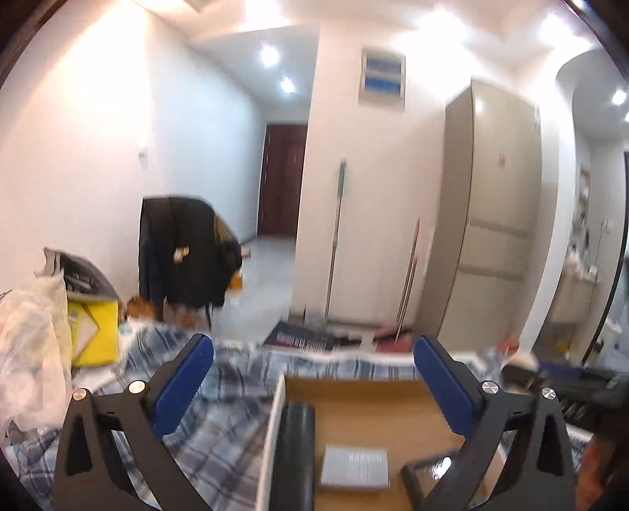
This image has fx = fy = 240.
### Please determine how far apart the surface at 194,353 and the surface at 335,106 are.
5.6 ft

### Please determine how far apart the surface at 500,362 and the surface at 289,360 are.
1.3 ft

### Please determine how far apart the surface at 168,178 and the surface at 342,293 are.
5.9 ft

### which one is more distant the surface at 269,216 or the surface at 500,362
the surface at 269,216

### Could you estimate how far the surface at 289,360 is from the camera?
1.1 ft

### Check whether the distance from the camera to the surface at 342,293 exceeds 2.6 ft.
yep

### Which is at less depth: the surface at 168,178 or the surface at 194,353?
the surface at 194,353

